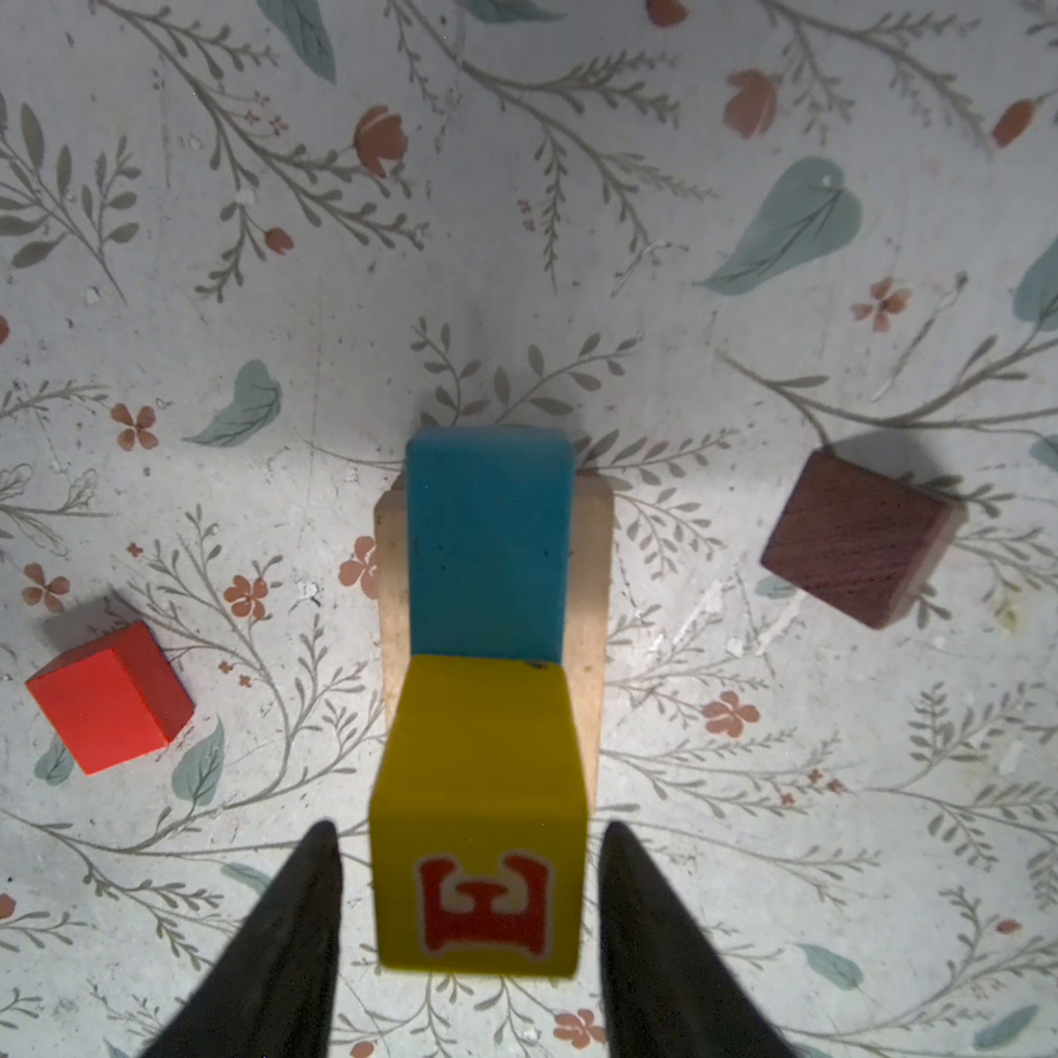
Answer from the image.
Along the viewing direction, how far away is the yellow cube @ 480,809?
7.7 cm
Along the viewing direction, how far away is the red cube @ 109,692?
15.7 cm
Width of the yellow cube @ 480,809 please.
2.8 cm
